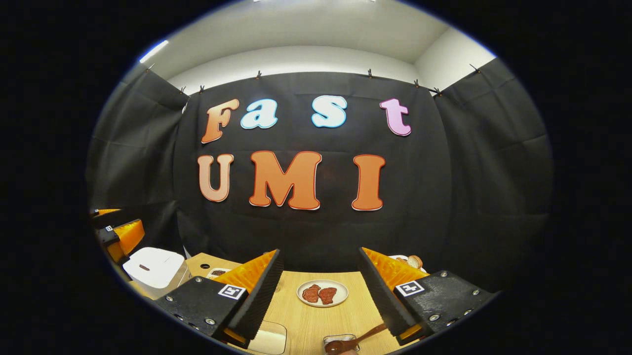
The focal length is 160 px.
Q: what is distance of the surface at 181,185 to the camera
A: 28.4 in
Q: How far into the scene is the surface at 256,72, counting from the camera?
A: 32.5 in
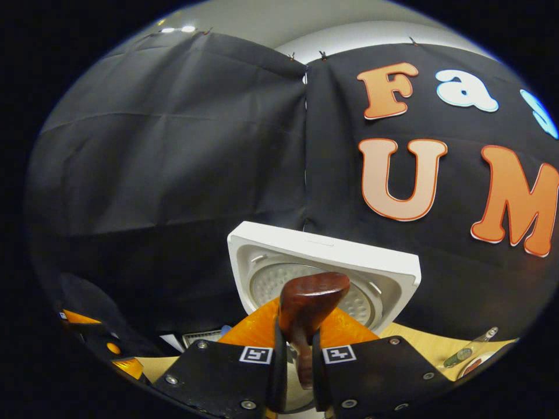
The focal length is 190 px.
Q: what is distance of the surface at 410,179 to the camera
A: 19.3 in
Q: How far into the scene is the surface at 260,334, counting from the camera?
A: 3.4 in
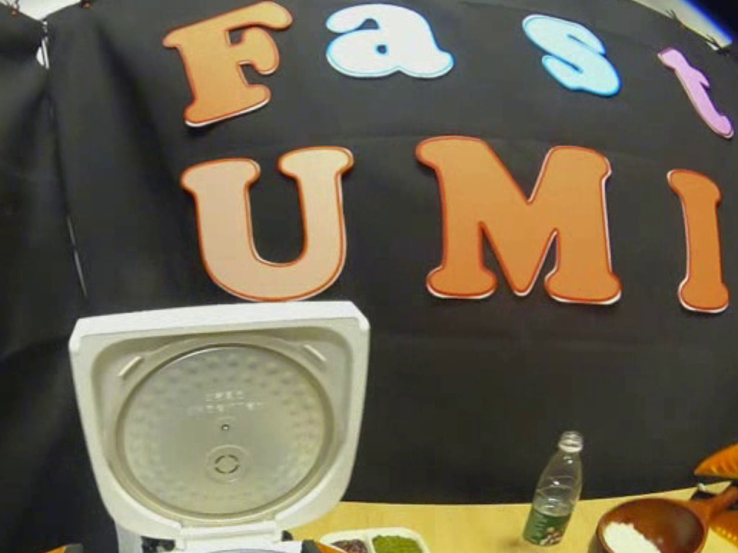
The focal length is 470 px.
Q: what is distance of the surface at 521,110 to the camera
A: 31.8 in
Q: How far into the scene is the surface at 109,519, counting from the camera?
A: 34.1 in
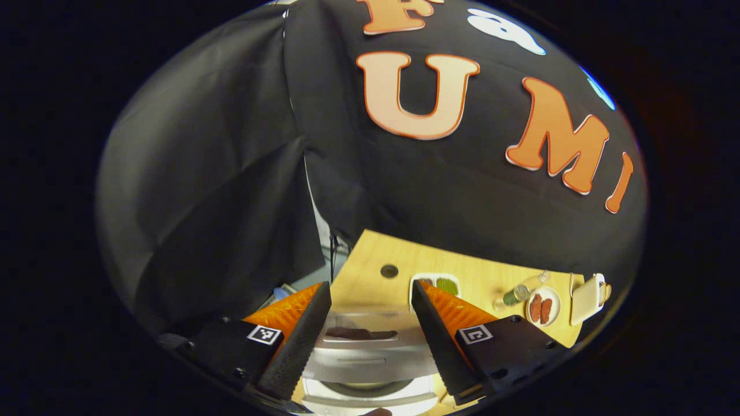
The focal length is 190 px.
Q: what is distance of the surface at 433,279 to the camera
A: 20.6 in
Q: How far into the scene is the surface at 444,221, counting from the camera?
A: 25.5 in
